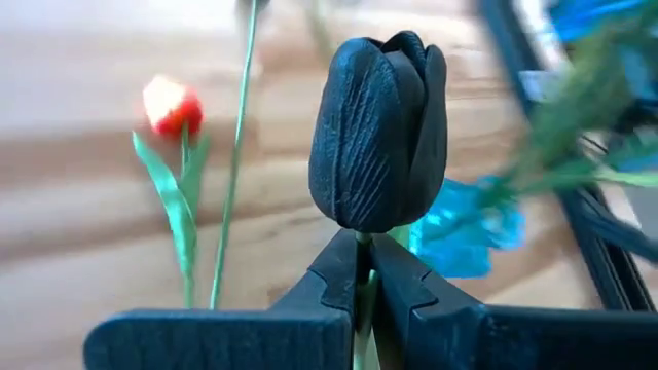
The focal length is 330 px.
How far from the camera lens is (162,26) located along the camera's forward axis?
289mm

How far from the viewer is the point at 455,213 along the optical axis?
8.71 inches

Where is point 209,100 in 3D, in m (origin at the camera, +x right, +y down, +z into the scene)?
(-0.106, -0.076, 0.289)

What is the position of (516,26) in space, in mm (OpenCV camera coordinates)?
(298, -261, 531)

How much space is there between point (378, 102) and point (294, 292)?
0.155 feet

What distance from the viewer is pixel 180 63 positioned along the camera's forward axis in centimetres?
28.6

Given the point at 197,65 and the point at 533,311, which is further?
the point at 197,65

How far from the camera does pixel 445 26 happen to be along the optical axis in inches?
18.77

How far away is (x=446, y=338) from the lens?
46 mm

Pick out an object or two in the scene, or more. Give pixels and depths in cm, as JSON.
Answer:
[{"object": "dark purple tulip", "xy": [380, 134], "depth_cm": 8.1}]

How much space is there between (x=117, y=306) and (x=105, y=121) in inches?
5.31

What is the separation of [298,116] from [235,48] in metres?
0.087

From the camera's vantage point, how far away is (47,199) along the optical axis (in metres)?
0.219

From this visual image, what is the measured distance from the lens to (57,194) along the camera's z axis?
0.222m

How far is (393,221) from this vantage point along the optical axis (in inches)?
3.43

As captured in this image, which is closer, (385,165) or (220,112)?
(385,165)

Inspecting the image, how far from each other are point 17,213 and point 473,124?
0.463 m

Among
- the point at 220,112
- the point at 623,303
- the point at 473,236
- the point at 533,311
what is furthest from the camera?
the point at 623,303
